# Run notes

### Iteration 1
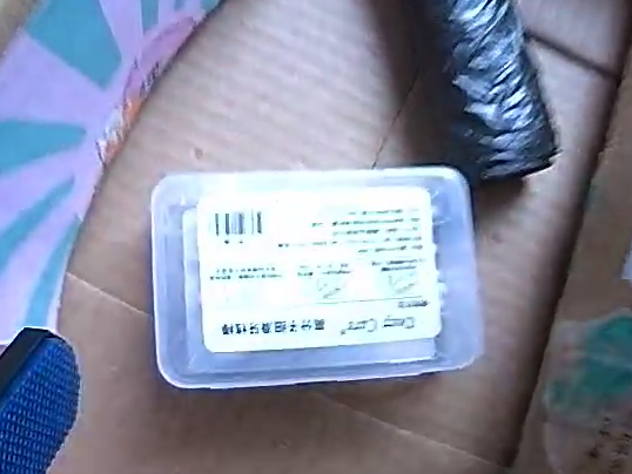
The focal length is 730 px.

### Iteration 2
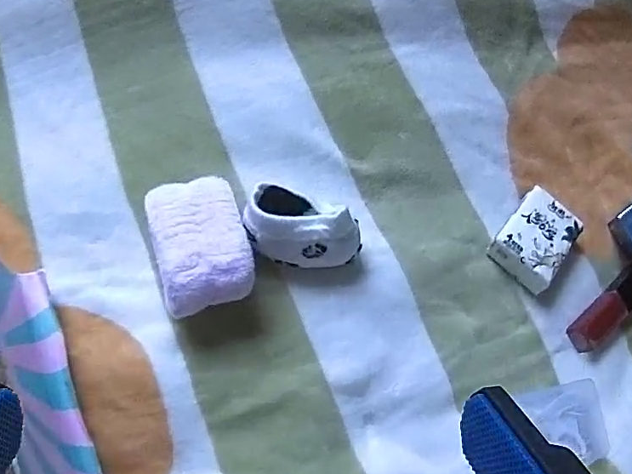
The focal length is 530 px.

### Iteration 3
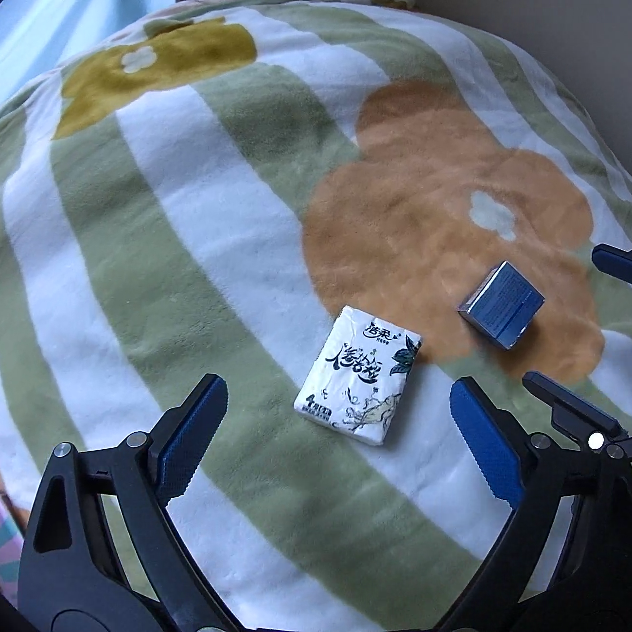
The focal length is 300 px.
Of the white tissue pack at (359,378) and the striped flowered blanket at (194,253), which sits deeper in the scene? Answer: striped flowered blanket
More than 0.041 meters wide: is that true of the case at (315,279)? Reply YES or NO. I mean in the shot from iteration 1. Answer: YES.
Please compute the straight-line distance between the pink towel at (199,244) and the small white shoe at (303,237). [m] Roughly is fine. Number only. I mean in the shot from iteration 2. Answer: 0.06
